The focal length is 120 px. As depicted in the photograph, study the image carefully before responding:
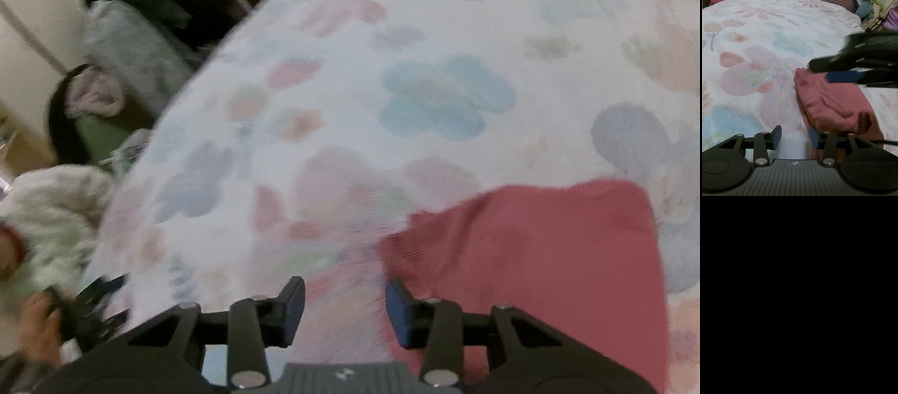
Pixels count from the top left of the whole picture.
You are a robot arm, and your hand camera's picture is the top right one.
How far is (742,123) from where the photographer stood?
6.83 inches

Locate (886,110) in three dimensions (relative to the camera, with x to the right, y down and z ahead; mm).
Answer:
(360, 50, 374)

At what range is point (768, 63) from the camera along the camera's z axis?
26.2cm

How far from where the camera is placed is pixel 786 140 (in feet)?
0.604

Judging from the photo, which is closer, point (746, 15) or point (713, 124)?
point (713, 124)

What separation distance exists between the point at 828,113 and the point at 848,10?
189.9 cm

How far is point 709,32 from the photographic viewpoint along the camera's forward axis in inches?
11.03

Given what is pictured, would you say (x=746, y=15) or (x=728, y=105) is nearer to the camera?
(x=728, y=105)

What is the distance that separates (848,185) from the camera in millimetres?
39

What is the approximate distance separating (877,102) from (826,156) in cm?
41.9

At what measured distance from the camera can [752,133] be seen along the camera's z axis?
0.171 metres

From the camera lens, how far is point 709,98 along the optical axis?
0.568 feet

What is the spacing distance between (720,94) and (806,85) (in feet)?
0.564

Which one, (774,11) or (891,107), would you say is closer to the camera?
(891,107)

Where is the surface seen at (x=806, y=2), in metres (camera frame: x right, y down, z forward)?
(0.099, -1.161, 1.034)

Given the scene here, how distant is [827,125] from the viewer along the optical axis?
0.541ft

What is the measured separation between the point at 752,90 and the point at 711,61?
0.159 meters
